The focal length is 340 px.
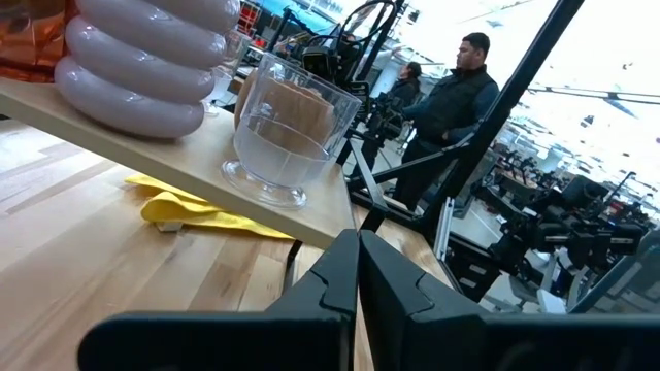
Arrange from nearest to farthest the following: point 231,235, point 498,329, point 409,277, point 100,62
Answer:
point 498,329 < point 409,277 < point 100,62 < point 231,235

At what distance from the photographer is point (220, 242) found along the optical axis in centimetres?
41.1

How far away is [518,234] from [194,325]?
2.949ft

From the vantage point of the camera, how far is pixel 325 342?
0.035 m

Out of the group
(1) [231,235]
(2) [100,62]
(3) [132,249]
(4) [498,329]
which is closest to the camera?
(4) [498,329]

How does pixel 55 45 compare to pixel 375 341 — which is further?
pixel 55 45

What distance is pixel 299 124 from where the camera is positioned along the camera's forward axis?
21.8 cm

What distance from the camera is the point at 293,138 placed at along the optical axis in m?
0.218

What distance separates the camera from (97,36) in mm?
181

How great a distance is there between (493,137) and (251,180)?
2.186 feet

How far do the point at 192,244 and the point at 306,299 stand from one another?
35.9 cm

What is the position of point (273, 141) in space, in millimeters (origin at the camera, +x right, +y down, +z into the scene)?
(-38, -30, 216)

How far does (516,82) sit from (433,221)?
35.3cm

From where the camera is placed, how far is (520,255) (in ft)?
2.641

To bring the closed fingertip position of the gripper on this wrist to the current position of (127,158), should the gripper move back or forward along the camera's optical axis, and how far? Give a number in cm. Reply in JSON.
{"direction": "forward", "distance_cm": 8.9}

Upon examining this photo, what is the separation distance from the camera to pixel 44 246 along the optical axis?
28.8 centimetres

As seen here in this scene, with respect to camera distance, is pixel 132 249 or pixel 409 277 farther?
pixel 132 249

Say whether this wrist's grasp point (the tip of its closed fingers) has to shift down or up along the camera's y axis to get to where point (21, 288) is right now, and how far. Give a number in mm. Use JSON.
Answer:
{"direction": "down", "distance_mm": 56}

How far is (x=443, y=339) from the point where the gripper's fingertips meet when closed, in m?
0.067

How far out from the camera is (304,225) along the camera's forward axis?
8.95 inches

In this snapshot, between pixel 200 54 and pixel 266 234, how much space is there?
31.0 cm

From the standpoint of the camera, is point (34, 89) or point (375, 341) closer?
point (375, 341)

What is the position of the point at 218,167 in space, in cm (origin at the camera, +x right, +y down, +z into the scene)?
(-8.1, -1.4, 23.6)

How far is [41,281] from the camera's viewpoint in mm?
259

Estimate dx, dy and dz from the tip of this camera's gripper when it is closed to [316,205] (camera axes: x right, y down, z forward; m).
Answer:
(-0.023, -0.005, 0.155)

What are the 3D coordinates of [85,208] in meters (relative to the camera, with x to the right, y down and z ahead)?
(-0.263, 0.022, 0.352)

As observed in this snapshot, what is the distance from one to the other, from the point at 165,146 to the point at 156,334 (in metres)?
0.214
